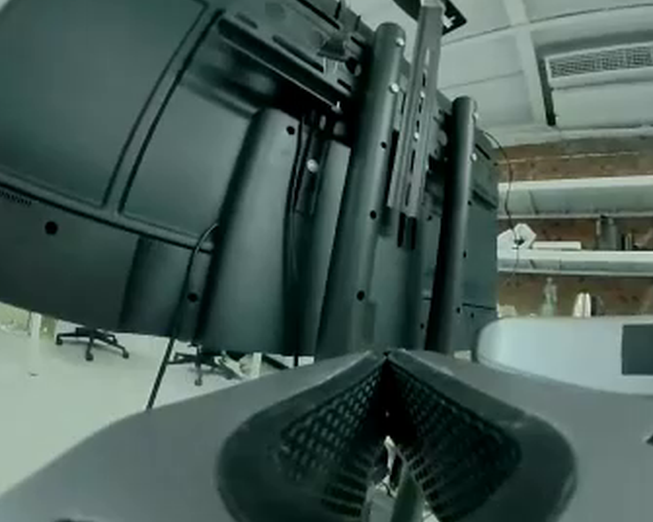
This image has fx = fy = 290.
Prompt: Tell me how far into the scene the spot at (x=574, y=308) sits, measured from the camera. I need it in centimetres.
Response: 133.8cm

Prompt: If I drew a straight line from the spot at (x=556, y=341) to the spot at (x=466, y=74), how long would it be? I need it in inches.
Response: 97.3in

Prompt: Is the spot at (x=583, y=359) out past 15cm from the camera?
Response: no

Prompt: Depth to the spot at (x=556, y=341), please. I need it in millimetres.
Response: 95mm

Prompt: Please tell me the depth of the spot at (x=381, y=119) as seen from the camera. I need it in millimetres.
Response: 334mm

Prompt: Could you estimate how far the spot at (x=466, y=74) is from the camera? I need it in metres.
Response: 1.823m

